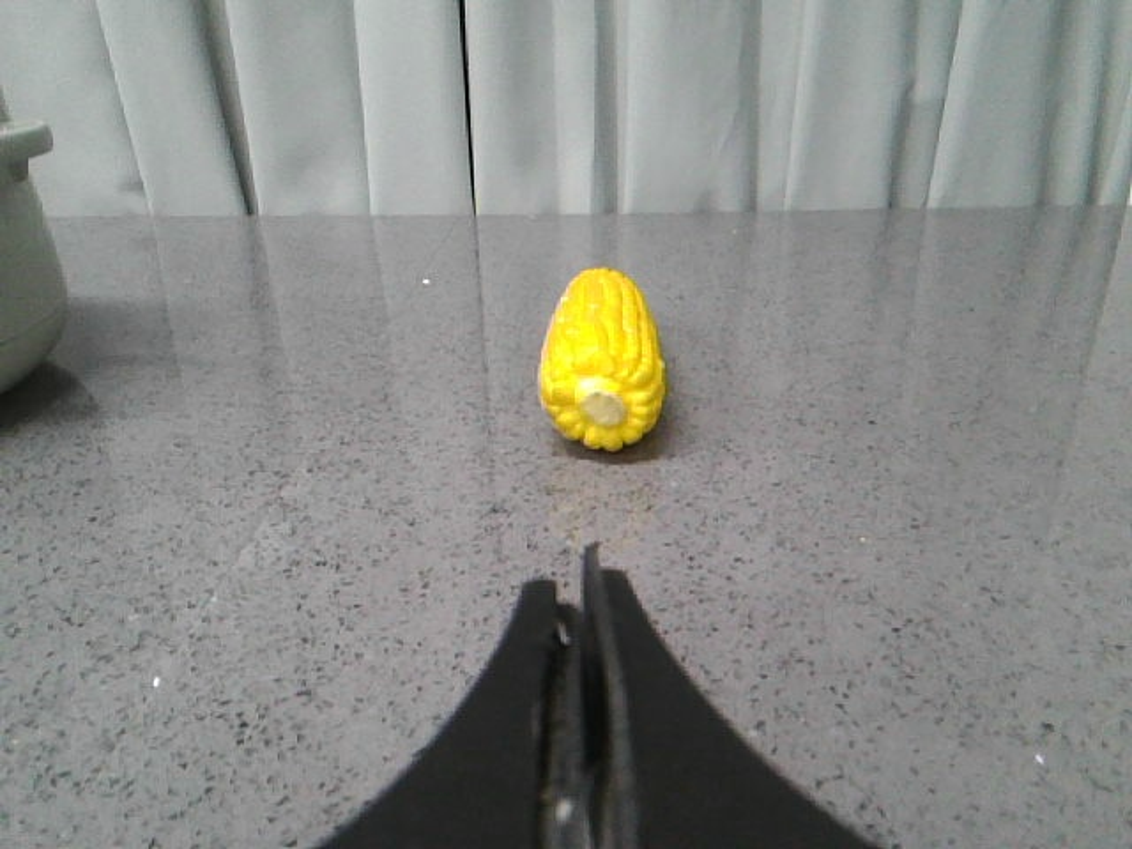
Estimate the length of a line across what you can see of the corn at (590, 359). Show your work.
True span ≈ 5.0 cm
Endpoints: (540, 359), (664, 359)
Apparent span = 664 - 540 = 124 px
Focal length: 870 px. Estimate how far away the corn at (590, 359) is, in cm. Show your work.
Depth = focal length · true span / apparent span = 870 · 5.0 / 124 = 35.1 cm
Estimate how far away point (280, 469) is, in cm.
34.7
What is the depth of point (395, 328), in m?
0.497
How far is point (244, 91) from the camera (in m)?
0.719
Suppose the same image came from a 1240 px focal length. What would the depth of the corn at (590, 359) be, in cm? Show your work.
Depth = focal length · true span / apparent span = 1240 · 5.0 / 124 = 50.0 cm
